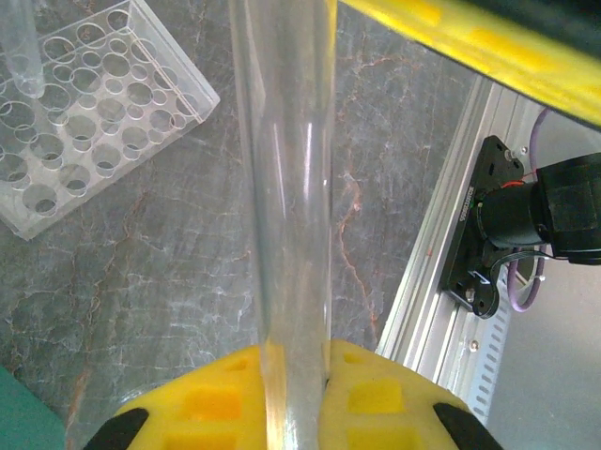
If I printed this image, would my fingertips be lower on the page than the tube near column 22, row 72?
Yes.

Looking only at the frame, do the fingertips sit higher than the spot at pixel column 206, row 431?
Yes.

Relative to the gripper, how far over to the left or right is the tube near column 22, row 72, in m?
About 0.148 m left, I think.

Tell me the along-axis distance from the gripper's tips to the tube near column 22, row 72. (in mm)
138 mm ahead.

